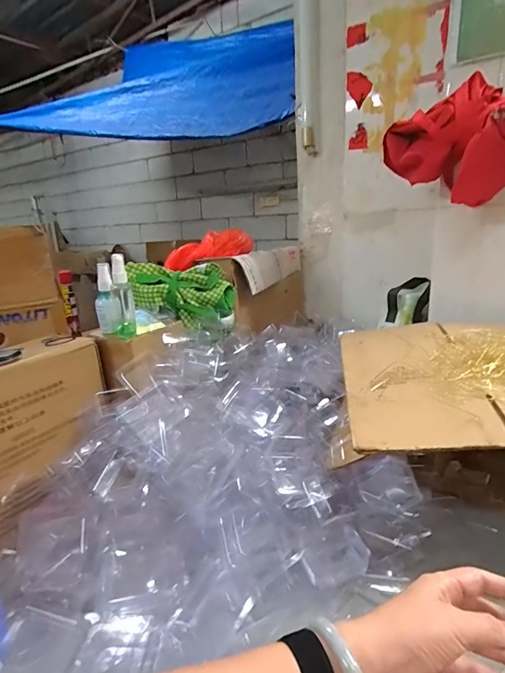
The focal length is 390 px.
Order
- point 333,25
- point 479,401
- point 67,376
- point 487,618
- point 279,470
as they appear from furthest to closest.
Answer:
point 333,25, point 67,376, point 279,470, point 479,401, point 487,618

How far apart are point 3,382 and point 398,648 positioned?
21.43 inches

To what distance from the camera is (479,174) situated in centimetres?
65.5

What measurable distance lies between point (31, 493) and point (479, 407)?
2.120 ft

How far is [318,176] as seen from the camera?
104.9 centimetres

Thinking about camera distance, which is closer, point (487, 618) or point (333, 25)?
point (487, 618)

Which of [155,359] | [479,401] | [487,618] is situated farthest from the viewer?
[155,359]

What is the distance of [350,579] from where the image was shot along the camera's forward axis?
47.7cm

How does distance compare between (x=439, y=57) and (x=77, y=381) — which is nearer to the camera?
(x=77, y=381)

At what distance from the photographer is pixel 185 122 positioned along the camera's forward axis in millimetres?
2156

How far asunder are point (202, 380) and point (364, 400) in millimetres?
263

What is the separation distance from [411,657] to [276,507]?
0.880 ft

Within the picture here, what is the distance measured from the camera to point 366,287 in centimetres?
105.0

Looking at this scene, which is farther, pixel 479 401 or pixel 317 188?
pixel 317 188

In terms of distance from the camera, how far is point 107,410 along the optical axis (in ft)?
1.91

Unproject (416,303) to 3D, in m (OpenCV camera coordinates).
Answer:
(0.383, -0.077, 0.902)

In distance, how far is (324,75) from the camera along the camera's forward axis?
38.09 inches

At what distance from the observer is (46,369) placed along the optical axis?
59.0 centimetres

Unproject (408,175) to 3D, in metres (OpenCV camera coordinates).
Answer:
(0.298, -0.308, 0.737)

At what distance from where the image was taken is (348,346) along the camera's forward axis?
0.70m

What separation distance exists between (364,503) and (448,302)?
1.582 ft

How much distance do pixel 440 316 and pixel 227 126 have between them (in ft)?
6.17

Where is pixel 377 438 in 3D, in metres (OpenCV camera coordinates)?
(0.153, 0.126, 0.473)
